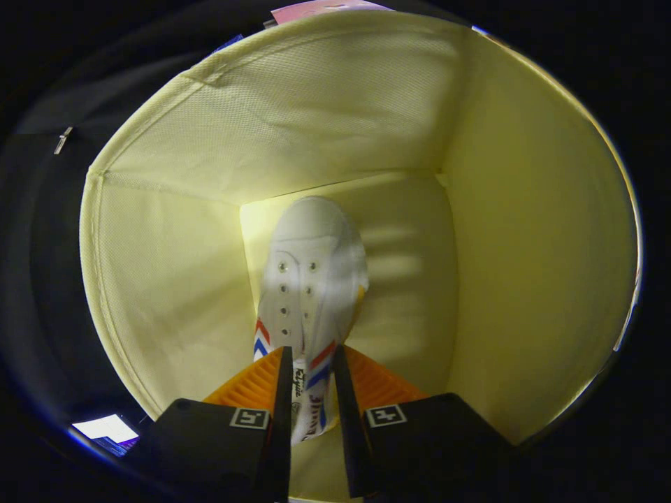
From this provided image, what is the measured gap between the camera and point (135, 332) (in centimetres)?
9.2

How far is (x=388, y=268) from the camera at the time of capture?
0.626 ft

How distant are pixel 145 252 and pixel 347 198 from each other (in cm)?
16.5

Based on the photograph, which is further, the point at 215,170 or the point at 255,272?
the point at 255,272

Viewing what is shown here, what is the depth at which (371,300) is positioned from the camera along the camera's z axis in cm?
19.7

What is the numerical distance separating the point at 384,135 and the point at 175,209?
0.155 metres

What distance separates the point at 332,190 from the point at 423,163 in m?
0.084

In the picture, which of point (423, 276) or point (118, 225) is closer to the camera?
point (118, 225)

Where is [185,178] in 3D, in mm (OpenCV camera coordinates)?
(-101, -60, 126)

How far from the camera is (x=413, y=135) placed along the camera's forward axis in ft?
0.406

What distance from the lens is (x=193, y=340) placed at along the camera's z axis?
0.457 ft

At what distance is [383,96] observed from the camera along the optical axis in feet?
0.276

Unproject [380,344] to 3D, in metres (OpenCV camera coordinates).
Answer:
(0.044, 0.099, 0.197)

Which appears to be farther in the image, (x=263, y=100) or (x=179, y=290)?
(x=179, y=290)

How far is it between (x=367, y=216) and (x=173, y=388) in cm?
22.3

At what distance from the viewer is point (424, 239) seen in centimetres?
18.0

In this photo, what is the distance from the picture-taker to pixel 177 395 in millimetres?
106
